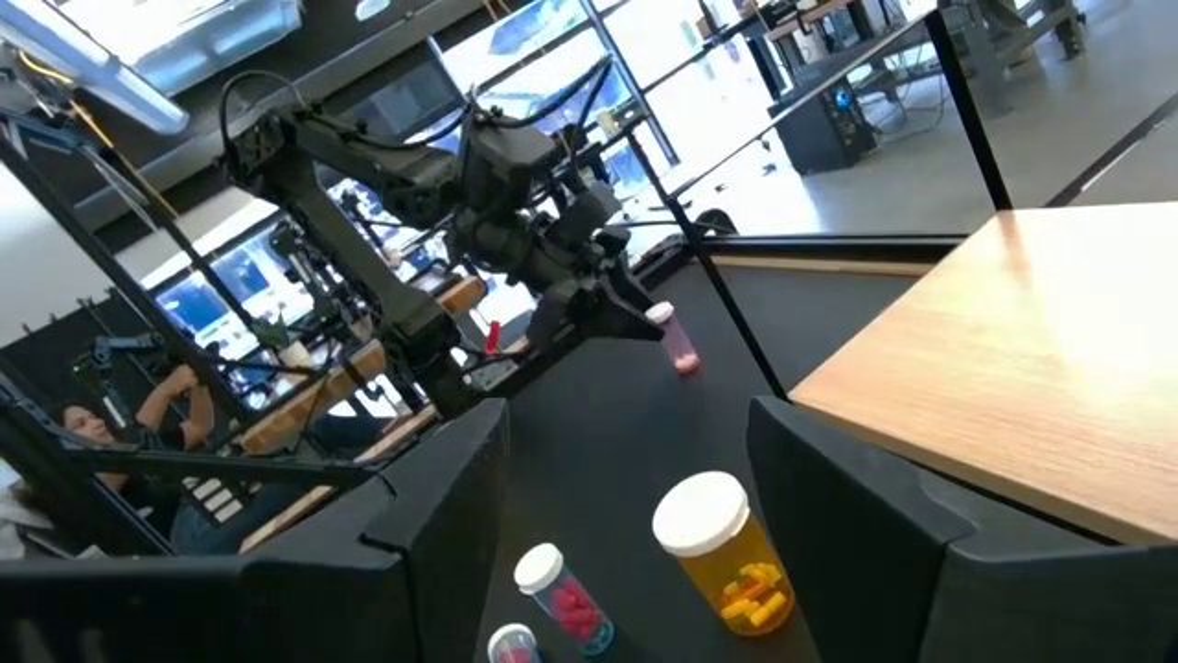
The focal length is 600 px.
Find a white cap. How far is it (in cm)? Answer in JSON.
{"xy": [702, 514], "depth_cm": 26.2}
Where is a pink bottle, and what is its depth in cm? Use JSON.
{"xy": [659, 314], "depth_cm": 52.0}
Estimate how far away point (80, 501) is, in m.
0.608
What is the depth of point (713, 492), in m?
0.270
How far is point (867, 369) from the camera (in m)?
0.318
